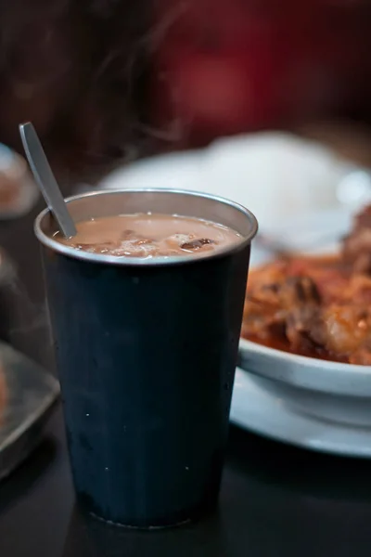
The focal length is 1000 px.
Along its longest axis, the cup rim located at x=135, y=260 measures 83 millimeters.
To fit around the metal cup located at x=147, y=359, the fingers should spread 72 millimeters.
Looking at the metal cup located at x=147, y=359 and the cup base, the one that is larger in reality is the metal cup.
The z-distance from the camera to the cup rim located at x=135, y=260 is 373 millimeters.
